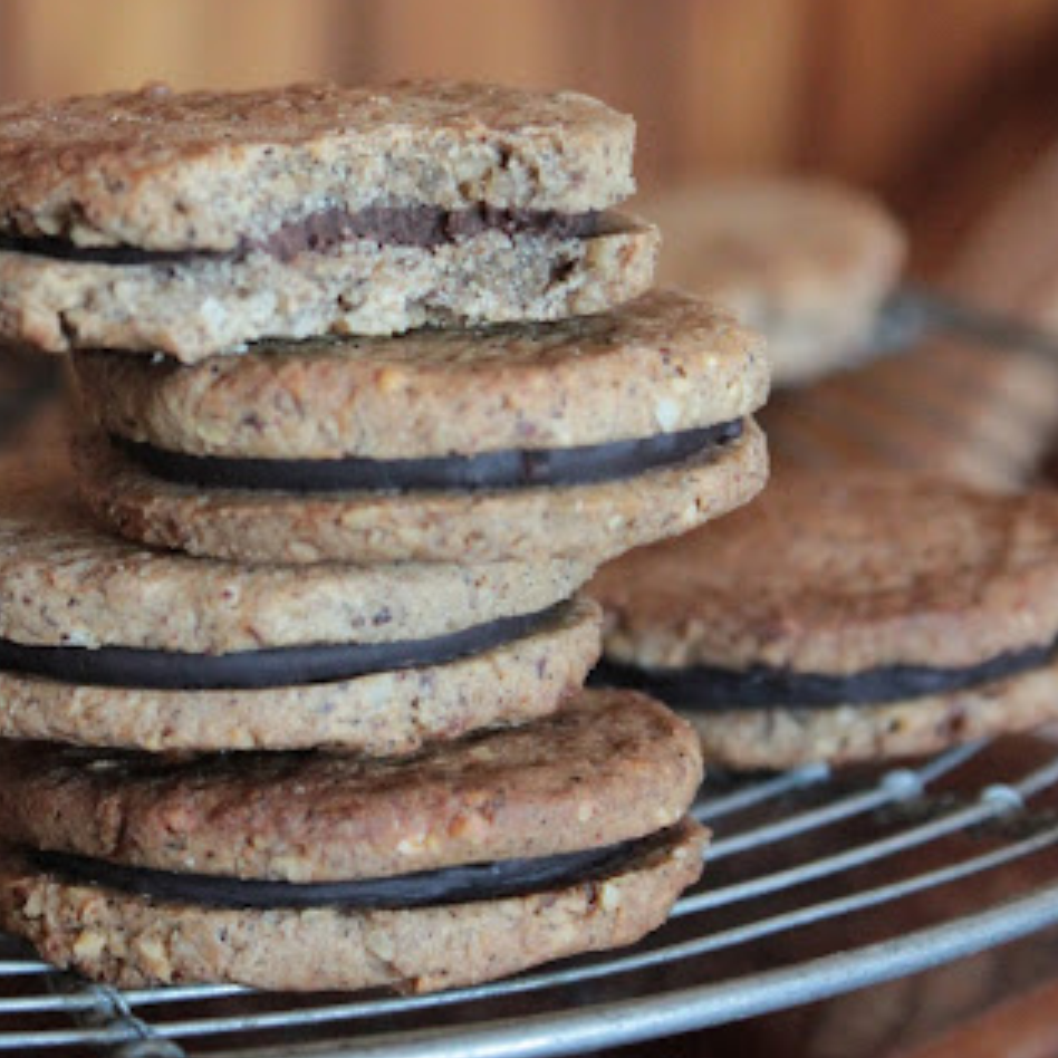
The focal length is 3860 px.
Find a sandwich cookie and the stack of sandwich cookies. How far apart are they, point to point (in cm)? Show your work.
Sandwich cookie: at (272, 212), depth: about 31.5 cm
Stack of sandwich cookies: at (319, 530), depth: about 31.2 cm
Difference across the image: about 2.6 cm
Depth difference = 31.5 - 31.2 = 0.3 cm
Distance = sqrt(difference across the image^2 + depth difference^2) = sqrt(2.6^2 + 0.3^2) = 2.6 cm
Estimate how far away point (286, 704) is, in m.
0.314
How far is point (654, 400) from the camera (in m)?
0.318
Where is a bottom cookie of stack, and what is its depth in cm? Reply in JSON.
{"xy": [349, 855], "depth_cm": 31.2}
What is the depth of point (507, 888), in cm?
31.7
